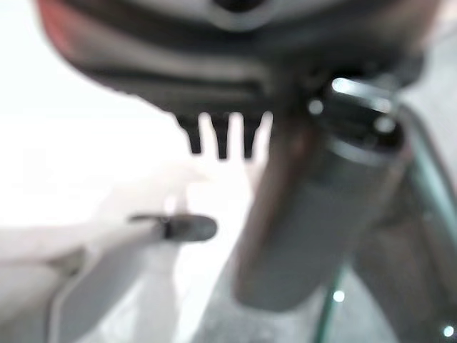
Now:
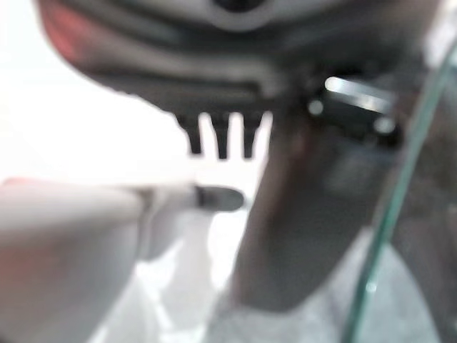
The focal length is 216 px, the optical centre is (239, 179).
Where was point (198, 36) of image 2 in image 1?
on the gripper
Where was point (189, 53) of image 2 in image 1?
on the gripper
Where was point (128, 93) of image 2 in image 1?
on the gripper
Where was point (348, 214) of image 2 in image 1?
on the gripper
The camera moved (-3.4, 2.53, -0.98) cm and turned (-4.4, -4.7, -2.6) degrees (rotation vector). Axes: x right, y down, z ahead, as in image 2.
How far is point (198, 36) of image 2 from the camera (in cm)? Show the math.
Match in image 1: it moves with the camera, so can't triangulate
Depth by eye ~ 4.2 cm
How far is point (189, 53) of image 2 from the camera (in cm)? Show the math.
Match in image 1: it moves with the camera, so can't triangulate
Depth by eye ~ 4.6 cm
